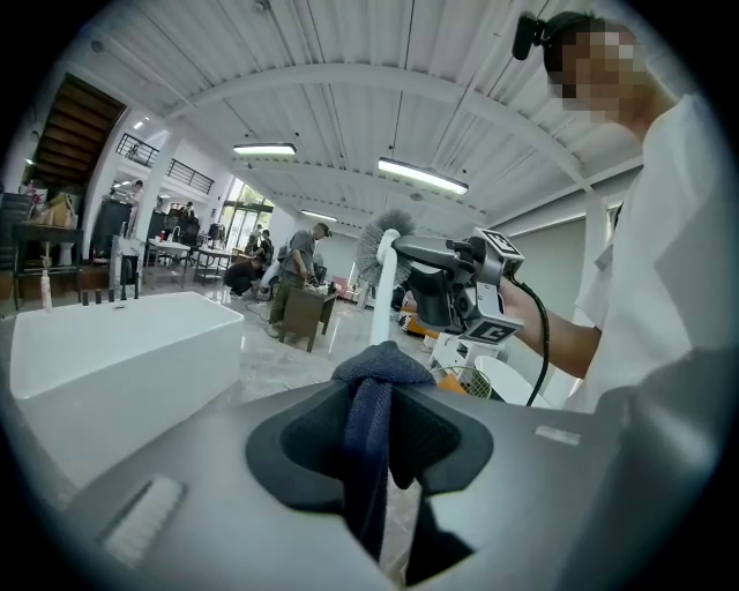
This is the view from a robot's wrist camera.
range to the point at (241, 373) - 1.28 m
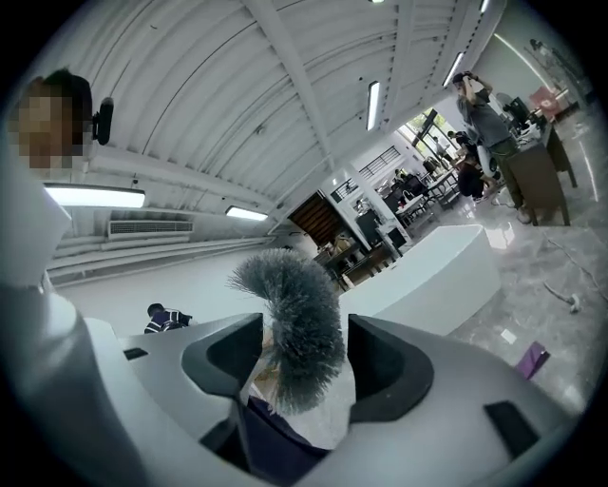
range to the point at (264, 164) - 2.20 m
